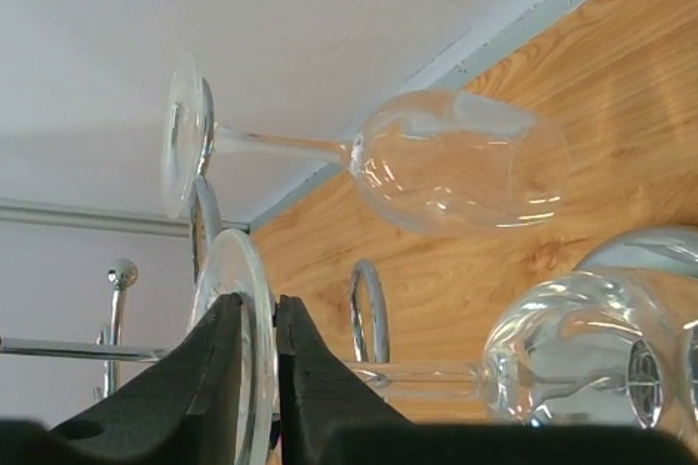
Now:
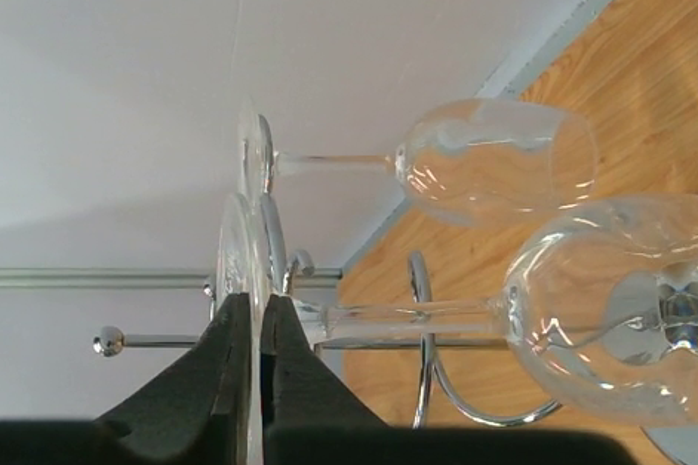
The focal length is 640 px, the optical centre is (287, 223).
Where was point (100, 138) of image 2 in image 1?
out of view
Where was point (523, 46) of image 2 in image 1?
[486, 26]
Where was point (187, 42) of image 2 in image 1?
out of view
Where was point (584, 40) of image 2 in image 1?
[556, 32]
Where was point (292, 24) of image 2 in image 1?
out of view
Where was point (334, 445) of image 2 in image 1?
on the gripper
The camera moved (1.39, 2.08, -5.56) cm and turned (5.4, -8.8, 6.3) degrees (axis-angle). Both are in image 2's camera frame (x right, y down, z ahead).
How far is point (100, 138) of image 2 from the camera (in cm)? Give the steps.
Match in image 1: out of view, so can't triangulate
Depth ~ 65.0 cm
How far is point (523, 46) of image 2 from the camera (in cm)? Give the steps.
Match in image 1: (486, 26)
Lens distortion: small
Corrected for the turn = (486, 26) rotated by (-5.4, 8.8, -6.3) degrees = (572, 54)
Shift in x = 572 - 523 = 49 px
Pixels from centre = 572 - 287 = 285 px
Depth = (focal length * move right - pixels from centre * move ahead) / shift = (640 * 1.39 - 285 * (-5.56)) / 49 = (889.6 - (-1584.6)) / 49 = 2474.2 / 49 = 50.5 cm
